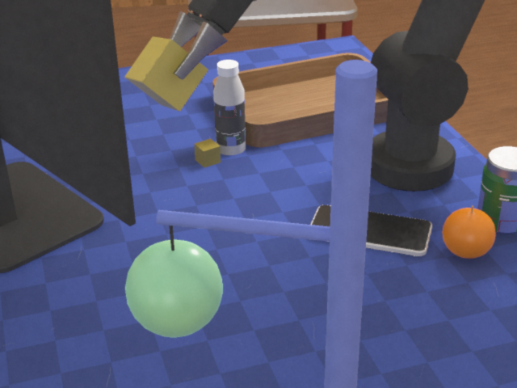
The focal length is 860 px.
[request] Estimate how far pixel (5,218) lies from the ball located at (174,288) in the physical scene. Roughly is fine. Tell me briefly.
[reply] Straight-line distance, the ball located at (174,288) to pixel (5,218): 61 centimeters.
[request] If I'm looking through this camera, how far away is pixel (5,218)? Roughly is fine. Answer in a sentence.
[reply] Along the camera's viewing axis, pixel (5,218) is 110 centimeters out.
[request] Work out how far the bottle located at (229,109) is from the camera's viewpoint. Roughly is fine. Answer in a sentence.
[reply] The bottle located at (229,109) is at a depth of 123 centimeters.
